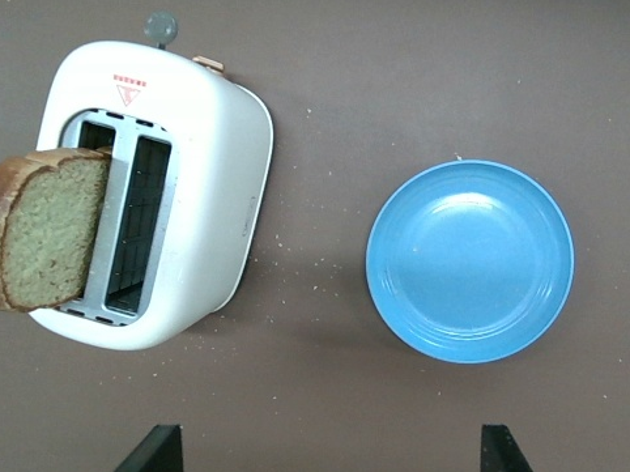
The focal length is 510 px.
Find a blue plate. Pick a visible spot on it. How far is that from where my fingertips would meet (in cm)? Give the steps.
Where the fingertips would meet: at (333, 435), depth ~ 16.4 cm
Blue plate: at (472, 259), depth ~ 50.0 cm
Ahead = object depth - fingertip depth = 50.0 - 16.4 = 33.6 cm
Right of the fingertips ~ 11.6 cm
Down from the fingertips ~ -4.7 cm
Distance = sqrt(ahead**2 + right**2 + down**2) = sqrt(33.6**2 + 11.6**2 + (-4.7)**2) = 35.9 cm
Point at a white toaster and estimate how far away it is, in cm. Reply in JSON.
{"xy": [205, 225], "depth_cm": 36.7}
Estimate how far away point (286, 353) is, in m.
0.53
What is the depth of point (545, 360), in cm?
51.6
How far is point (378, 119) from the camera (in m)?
0.50
